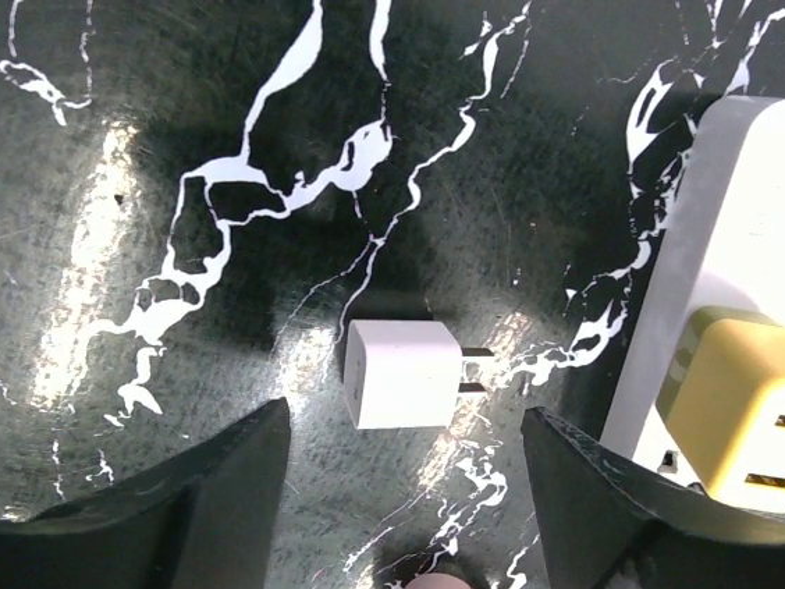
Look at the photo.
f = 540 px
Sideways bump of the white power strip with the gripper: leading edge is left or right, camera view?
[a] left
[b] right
[b] right
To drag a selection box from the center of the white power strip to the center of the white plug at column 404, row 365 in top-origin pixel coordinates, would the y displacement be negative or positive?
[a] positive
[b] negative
[a] positive
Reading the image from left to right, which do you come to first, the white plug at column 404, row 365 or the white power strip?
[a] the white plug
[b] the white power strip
[a] the white plug
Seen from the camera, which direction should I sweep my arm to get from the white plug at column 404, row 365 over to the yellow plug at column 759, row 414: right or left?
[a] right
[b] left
[a] right
